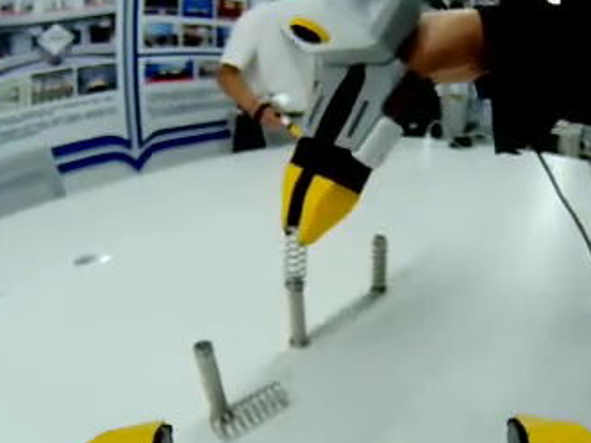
pixel (70, 338) depth estimate: 0.302 m
depth at pixel (536, 213): 0.595 m
viewer distance to pixel (40, 33): 1.561 m
Euclidean distance pixel (536, 213) to pixel (70, 338): 0.730 m
pixel (31, 283) distance from viewpoint: 0.415 m
3D dist pixel (290, 374) to pixel (216, 195): 0.563 m
